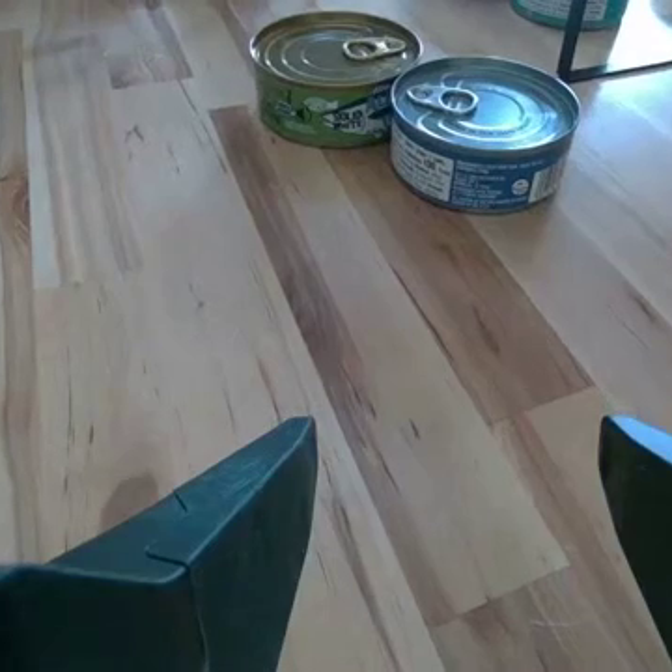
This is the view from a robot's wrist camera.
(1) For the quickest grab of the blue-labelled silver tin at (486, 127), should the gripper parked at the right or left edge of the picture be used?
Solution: right
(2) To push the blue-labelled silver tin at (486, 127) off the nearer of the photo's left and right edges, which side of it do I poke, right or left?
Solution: left
